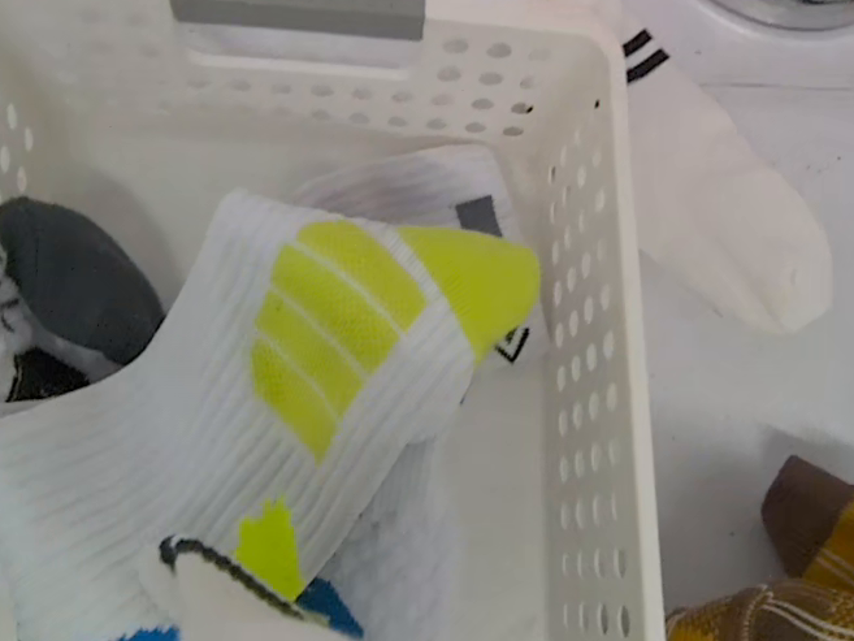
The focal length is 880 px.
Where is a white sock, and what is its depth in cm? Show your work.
Pixel: (319, 345)
Opposite edges: (18, 629), (399, 229)
Size in pixels = sqrt((399 - 18)**2 + (629 - 229)**2) = 552 px
True size ~ 14.2 cm
Depth = focal length * true size / size in pixels = 880 * 14.2 / 552 = 22.6 cm
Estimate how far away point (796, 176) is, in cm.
36.5
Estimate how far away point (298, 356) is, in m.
0.24
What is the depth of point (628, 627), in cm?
24.2
